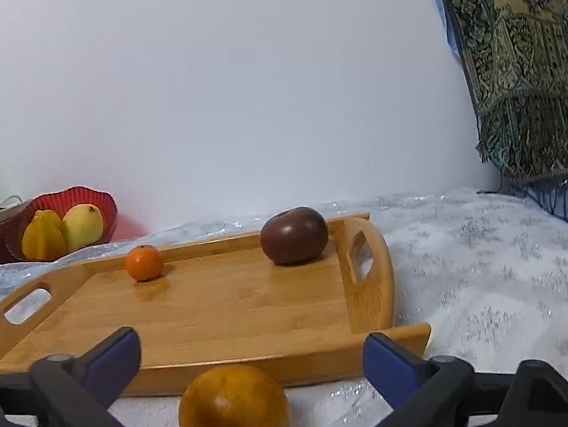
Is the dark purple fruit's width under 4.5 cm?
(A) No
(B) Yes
A
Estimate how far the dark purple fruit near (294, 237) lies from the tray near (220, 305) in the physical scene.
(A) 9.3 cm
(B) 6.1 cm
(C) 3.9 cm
A
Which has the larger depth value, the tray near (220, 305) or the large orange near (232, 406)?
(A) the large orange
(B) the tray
B
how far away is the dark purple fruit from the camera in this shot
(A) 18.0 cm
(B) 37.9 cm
B
